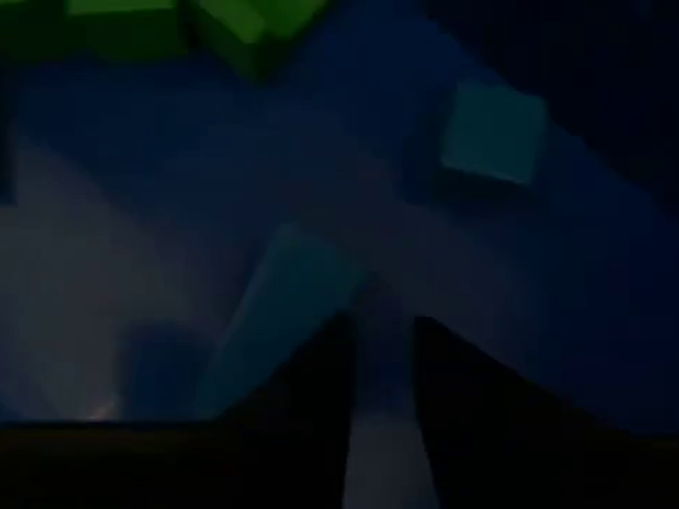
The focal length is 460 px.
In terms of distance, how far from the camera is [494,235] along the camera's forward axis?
0.442 feet

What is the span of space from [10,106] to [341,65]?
0.10 m

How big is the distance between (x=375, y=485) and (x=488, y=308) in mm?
59

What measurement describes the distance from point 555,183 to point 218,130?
0.10m

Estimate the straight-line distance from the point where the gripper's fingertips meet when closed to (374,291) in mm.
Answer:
25

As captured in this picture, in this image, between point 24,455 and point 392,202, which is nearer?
point 24,455

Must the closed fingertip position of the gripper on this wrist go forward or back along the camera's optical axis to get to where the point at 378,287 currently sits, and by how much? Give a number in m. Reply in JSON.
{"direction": "forward", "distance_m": 0.024}

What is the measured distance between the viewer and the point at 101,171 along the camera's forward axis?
137mm

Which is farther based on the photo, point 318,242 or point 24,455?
point 318,242

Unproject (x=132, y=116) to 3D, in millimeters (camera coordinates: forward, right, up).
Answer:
(137, -62, 41)

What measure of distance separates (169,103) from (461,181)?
0.09m

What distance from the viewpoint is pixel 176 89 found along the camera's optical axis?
13.6cm

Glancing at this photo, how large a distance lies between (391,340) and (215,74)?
9.3 cm

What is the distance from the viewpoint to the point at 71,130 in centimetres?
13.4

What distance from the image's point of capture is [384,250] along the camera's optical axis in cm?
13.4

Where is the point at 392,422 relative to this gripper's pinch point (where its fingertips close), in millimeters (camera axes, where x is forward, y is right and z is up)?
(19, 5, -28)

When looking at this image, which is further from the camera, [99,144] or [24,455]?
[99,144]

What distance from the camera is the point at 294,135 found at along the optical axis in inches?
5.33

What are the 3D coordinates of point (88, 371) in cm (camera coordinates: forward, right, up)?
(13.0, -7.2, -3.3)

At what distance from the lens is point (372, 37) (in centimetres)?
13.5

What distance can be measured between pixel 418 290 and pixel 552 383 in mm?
47

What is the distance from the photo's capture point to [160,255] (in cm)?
13.5

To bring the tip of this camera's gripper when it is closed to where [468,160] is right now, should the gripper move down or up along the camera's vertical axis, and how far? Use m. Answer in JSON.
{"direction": "up", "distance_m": 0.042}

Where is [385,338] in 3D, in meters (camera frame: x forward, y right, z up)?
(0.131, 0.013, -0.024)

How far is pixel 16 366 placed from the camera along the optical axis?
12.9cm
